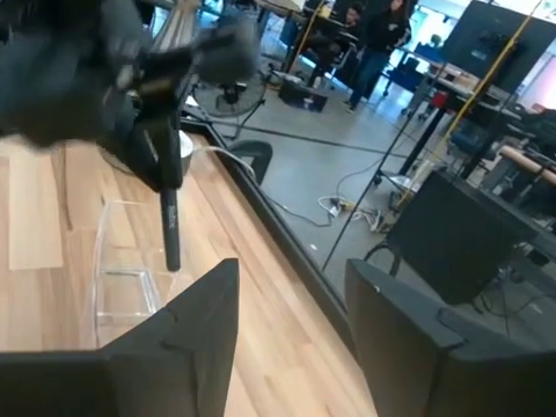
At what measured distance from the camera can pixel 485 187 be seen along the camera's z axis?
2482 millimetres

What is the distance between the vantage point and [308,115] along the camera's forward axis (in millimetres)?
4151

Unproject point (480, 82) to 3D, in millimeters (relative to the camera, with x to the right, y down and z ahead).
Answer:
(1183, -737, 2255)

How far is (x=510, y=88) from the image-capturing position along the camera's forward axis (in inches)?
90.14

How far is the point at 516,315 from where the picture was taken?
2378 millimetres

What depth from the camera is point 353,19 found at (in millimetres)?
4265

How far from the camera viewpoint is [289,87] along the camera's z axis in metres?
4.123

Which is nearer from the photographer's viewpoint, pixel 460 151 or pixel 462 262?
pixel 462 262

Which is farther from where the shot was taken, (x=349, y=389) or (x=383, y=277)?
(x=349, y=389)

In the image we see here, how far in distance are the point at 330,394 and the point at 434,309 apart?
307 millimetres

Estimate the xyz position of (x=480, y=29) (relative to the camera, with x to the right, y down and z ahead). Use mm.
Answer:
(1289, -1144, 2455)

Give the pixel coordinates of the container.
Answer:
(124, 278)

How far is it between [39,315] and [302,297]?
25.8 cm

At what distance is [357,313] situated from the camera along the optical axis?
3.65 inches

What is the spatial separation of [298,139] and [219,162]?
2.875 metres

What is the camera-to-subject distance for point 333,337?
39.7cm

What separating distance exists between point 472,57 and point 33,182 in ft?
9.074

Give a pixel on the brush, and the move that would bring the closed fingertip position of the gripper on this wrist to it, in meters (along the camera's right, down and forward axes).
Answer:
(170,226), offset (-0.084, -0.006, 0.165)

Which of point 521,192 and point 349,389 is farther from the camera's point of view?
point 521,192
